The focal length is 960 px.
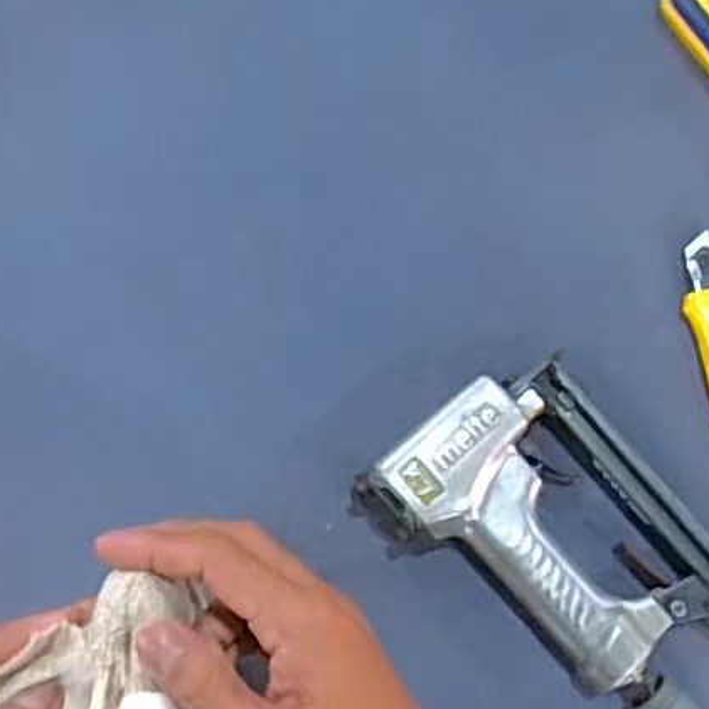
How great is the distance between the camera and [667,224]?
21.54 inches

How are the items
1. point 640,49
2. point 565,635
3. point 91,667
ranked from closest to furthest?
point 91,667 < point 565,635 < point 640,49

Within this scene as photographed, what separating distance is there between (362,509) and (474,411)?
86mm

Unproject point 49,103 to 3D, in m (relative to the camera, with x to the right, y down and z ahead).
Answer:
(-0.185, -0.153, 0.608)

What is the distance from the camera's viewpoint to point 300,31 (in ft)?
1.966

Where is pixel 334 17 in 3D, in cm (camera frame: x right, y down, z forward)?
(-1.2, -20.7, 59.9)

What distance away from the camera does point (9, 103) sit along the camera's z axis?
0.609 m

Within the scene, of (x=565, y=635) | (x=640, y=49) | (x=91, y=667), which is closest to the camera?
(x=91, y=667)

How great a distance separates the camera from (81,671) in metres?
0.346

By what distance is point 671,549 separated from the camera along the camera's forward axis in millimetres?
505

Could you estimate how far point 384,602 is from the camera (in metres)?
0.527

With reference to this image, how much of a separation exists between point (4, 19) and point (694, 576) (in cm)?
51.9

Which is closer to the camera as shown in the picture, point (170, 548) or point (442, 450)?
point (170, 548)

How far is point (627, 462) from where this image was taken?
50.9cm

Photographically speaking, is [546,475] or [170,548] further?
[546,475]

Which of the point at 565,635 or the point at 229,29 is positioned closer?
the point at 565,635

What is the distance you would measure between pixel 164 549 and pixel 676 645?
0.293 metres

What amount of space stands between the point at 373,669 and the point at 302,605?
1.44 inches

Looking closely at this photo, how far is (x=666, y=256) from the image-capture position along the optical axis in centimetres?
54.5

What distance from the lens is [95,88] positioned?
0.607 metres

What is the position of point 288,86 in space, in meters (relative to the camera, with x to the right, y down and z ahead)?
(-0.039, -0.162, 0.592)

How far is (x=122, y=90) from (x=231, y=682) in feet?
1.302

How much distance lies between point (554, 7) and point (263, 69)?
18.0 cm
